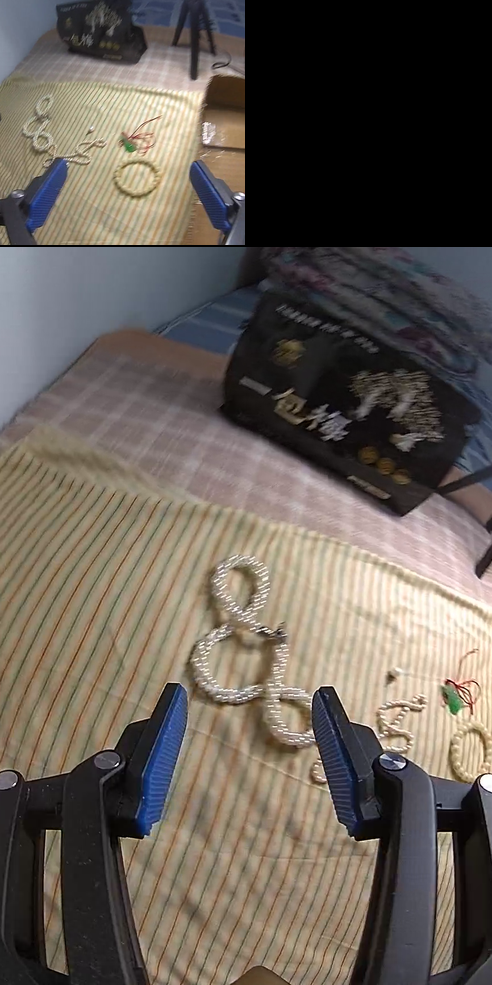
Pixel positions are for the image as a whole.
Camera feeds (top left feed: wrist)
What's the z-distance of the black printed bag at <97, 30> from the camera? Report lengths in cm. Answer in a sentence.
Answer: It's roughly 34.3 centimeters from the lens.
What's the as-the-crow-flies distance from the point at <212, 51> to the small tripod at <193, 36>? Report lengths in cm. Tell me briefly.
Answer: Around 10.6 centimeters.
Looking at this photo, what's the depth of the point at <114, 227>? Report lengths in cm. Tell me briefly.
Answer: 19.5 centimeters from the camera.
Compute the depth of the small tripod at <193, 36> in camera coordinates. Report lengths in cm. Tell me briefly.
Answer: Around 27.2 centimeters.
From the camera's point of view, is the point at <141, 147> or the point at <212, 51> farther away? Answer in a sentence.
Answer: That's the point at <212, 51>.
does the camera sit more than 10 centimeters from the point at <242, 114>
True or false?
Answer: true
what is distance of the point at <237, 165> to the camera
Report lengths in cm. Answer in a sentence.
Answer: I'd say 19.8 centimeters.
How far does the camera sit from the point at <26, 108>? Report lengths in cm. Tell me briefly.
Answer: Maybe 34.9 centimeters.
